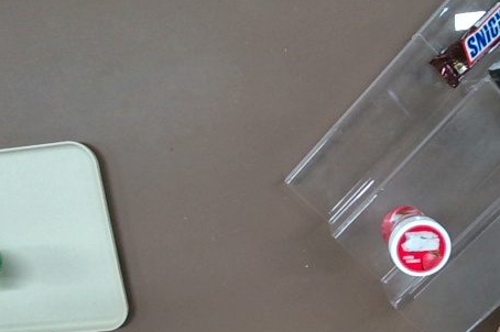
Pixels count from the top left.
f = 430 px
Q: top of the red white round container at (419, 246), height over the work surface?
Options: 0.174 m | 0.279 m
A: 0.174 m
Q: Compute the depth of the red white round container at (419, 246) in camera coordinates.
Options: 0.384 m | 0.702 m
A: 0.384 m
